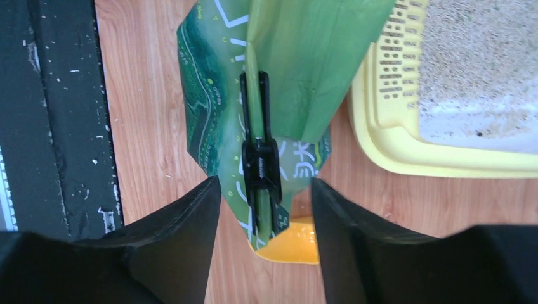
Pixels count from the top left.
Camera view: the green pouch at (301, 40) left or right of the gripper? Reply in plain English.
To line up with the green pouch at (301, 40), the gripper must shift right.
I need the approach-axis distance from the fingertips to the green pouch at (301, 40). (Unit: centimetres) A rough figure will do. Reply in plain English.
The approach-axis offset between the TCP and the green pouch at (301, 40) is 8 centimeters.
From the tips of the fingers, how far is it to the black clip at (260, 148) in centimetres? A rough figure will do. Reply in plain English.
The straight-line distance between the gripper tips and the black clip at (260, 148) is 2 centimeters.
